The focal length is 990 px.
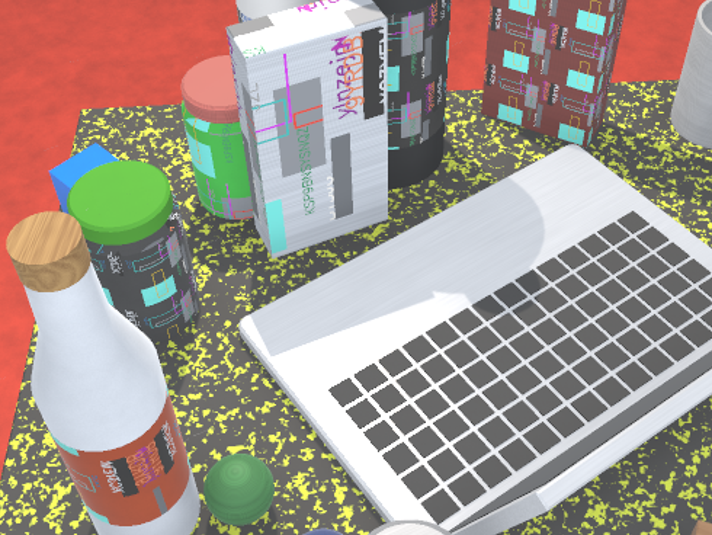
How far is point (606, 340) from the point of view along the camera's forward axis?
2.081 feet

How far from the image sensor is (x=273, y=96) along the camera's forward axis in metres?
0.603

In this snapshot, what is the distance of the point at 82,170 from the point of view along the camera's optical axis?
0.711m

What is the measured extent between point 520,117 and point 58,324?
0.466m

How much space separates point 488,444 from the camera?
587 mm

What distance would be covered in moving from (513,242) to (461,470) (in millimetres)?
186

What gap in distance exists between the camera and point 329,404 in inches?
23.95

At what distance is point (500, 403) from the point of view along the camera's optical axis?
0.604m

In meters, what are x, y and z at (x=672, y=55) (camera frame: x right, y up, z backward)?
(0.724, 0.484, -2.261)

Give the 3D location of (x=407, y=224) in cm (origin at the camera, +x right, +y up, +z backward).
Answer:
(3.8, 3.1, -72.4)

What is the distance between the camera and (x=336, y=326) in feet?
2.128

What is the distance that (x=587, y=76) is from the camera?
0.726 meters

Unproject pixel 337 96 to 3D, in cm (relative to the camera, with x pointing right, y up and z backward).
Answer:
(-1.1, 10.7, -62.4)

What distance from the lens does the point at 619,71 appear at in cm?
222.8
